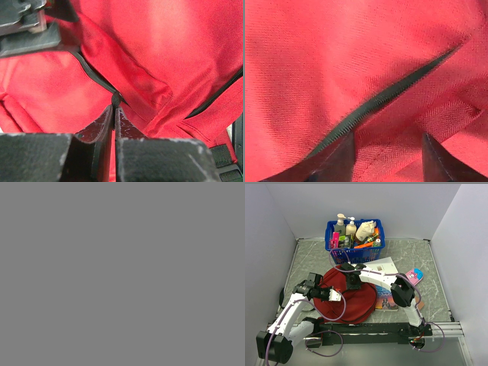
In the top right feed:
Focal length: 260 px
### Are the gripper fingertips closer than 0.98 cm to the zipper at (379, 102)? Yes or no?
No

